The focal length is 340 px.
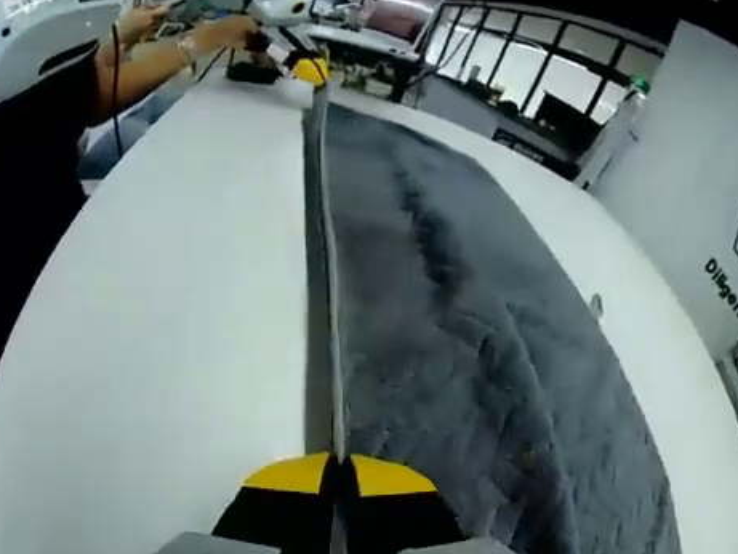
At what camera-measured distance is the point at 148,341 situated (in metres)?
0.13

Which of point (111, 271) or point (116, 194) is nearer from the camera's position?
point (111, 271)

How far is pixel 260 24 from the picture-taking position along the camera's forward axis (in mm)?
377

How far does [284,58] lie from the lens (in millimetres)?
402

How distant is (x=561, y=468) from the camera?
0.15 metres

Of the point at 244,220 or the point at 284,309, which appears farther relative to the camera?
the point at 244,220

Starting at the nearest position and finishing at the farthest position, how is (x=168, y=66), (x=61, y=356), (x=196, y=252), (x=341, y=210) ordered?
(x=61, y=356), (x=196, y=252), (x=341, y=210), (x=168, y=66)

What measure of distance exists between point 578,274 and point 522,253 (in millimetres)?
119

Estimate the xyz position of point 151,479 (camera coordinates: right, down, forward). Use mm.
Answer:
(-78, 74, 88)

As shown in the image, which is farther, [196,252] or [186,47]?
[186,47]

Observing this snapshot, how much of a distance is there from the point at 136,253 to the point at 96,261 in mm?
26

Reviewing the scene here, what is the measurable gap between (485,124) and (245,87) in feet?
6.92

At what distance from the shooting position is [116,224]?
17.1cm

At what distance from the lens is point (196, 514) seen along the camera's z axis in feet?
0.28

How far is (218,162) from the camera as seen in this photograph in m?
0.26

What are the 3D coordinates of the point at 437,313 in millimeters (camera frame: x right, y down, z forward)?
(44, 22, 210)

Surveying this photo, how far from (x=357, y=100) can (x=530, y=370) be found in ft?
1.94

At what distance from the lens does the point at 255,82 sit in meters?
0.51

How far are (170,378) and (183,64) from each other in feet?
1.70

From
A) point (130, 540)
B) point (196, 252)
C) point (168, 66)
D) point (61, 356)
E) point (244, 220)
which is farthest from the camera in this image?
point (168, 66)

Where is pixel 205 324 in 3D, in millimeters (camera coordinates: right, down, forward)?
(-78, 22, 148)

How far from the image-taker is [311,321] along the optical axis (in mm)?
173

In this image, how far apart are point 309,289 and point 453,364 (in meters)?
0.09
